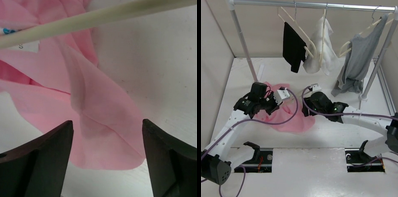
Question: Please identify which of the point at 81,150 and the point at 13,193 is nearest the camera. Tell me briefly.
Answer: The point at 13,193, I think.

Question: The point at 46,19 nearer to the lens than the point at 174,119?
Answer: no

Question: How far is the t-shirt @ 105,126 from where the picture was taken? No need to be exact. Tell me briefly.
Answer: Close to 253 mm.

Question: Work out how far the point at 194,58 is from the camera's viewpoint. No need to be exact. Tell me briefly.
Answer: 224 mm.

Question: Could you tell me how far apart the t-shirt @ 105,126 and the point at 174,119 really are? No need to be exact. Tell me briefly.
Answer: Straight line: 102 mm.

